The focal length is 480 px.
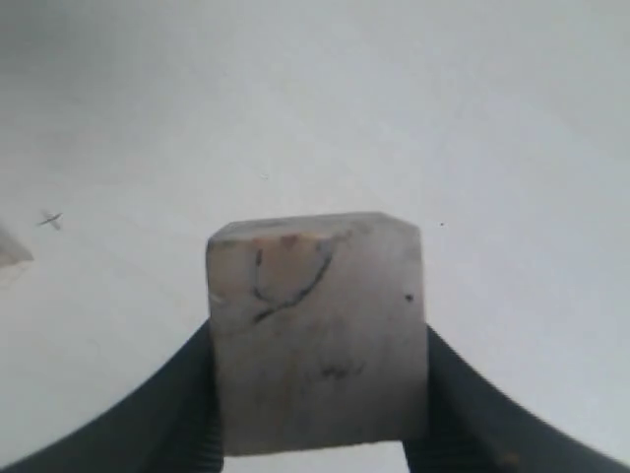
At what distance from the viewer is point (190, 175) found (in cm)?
20.4

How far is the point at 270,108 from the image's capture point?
0.206 meters

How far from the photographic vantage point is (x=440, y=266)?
0.220 m

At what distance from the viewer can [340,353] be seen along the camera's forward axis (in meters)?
0.084

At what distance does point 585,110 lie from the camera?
0.737ft

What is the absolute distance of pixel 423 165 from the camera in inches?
8.52

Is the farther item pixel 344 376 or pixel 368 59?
pixel 368 59

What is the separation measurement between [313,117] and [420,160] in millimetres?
51

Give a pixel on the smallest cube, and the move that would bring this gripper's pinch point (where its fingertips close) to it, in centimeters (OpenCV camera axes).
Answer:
[317,330], offset (0.1, -1.2, -3.6)

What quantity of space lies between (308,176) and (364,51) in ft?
0.193

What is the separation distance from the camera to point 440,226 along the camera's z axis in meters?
0.219

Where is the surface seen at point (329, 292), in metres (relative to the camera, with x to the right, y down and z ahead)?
(0.003, 0.013, 0.084)

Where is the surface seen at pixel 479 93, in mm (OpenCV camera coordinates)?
(74, -55, 217)

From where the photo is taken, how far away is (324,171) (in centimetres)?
21.1

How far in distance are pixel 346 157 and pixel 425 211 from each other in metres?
0.044

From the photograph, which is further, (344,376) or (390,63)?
(390,63)

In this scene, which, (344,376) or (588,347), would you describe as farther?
(588,347)

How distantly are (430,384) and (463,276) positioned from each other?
14.1cm
